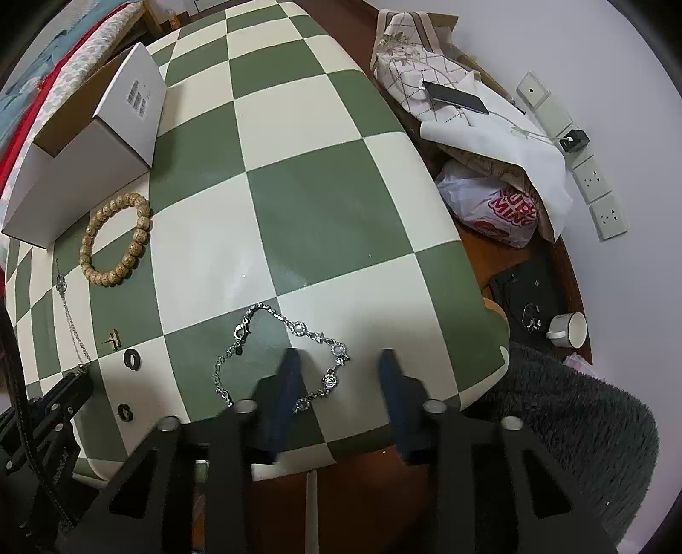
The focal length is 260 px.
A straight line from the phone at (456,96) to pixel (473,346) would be 0.594 m long.
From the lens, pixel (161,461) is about 0.047 m away.
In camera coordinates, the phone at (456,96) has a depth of 0.435 m.
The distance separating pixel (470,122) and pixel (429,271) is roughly 0.497 m.
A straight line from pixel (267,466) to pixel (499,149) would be 0.537 m long.
